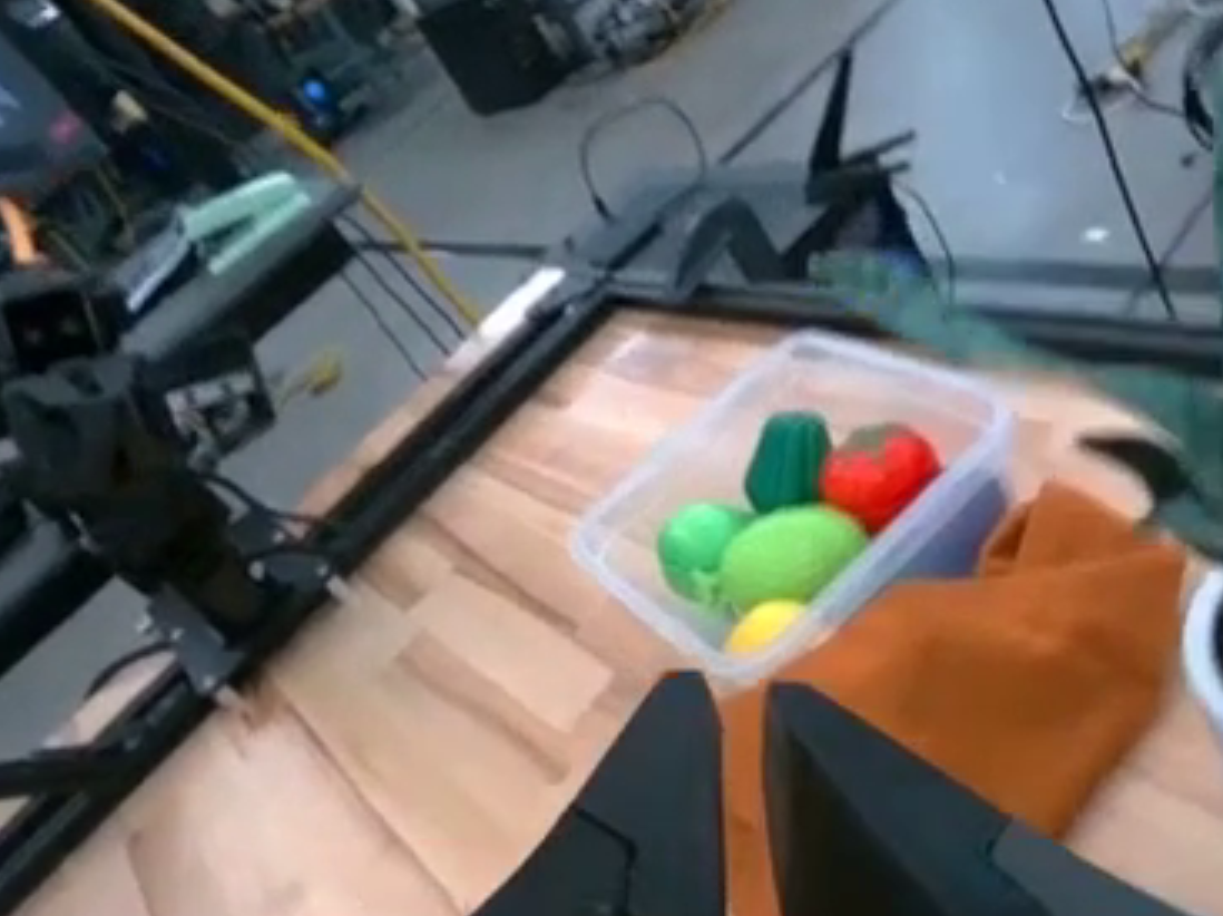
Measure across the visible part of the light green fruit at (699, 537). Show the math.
True size: about 4.5 cm
Edges: (676, 590), (715, 505)
Apparent size = sqrt((715 - 676)^2 + (590 - 505)^2) = 94 px
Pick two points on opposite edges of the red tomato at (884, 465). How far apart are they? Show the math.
True size: about 4.8 cm
Edges: (839, 510), (915, 435)
Apparent size = sqrt((915 - 839)^2 + (510 - 435)^2) = 107 px
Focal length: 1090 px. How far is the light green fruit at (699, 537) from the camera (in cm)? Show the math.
Depth = focal length * true size / apparent size = 1090 * 4.5 / 94 = 52.2 cm
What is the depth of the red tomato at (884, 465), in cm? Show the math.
Depth = focal length * true size / apparent size = 1090 * 4.8 / 107 = 48.9 cm
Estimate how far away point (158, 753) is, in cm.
75.5
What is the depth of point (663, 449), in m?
0.556
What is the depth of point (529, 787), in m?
0.535
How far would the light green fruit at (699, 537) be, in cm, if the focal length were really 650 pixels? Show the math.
Depth = focal length * true size / apparent size = 650 * 4.5 / 94 = 31.1 cm
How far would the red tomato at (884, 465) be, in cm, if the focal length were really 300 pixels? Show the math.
Depth = focal length * true size / apparent size = 300 * 4.8 / 107 = 13.5 cm
